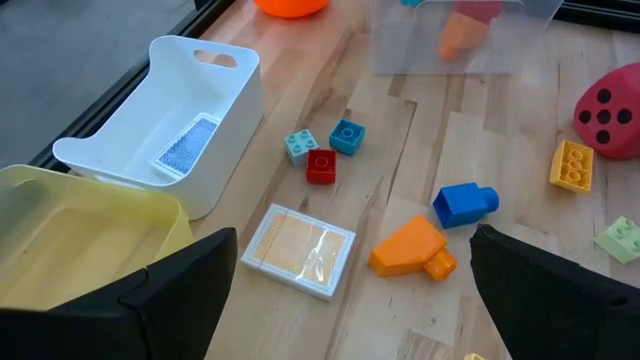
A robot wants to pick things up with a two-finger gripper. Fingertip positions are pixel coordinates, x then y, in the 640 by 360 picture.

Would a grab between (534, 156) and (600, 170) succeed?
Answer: Yes

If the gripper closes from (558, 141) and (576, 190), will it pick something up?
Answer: No

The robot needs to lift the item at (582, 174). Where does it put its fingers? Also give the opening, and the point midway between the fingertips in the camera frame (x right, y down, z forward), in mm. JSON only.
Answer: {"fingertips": [[532, 159], [600, 187]], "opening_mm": 73, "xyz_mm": [278, -12, 366]}

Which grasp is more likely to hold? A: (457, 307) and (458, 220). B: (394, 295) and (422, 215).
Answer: B

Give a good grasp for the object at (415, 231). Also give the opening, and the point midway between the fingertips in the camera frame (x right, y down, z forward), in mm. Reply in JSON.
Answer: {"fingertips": [[375, 237], [452, 292]], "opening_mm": 84, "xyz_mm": [85, 76, 307]}

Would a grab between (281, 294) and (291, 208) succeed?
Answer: Yes

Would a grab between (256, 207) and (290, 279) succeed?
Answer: No

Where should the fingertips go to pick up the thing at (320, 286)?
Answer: [[280, 295], [317, 215]]

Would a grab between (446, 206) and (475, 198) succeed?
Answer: No

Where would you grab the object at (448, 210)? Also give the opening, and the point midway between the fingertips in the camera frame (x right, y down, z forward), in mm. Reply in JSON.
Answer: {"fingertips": [[447, 177], [482, 242]], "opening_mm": 79, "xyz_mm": [148, 26, 339]}

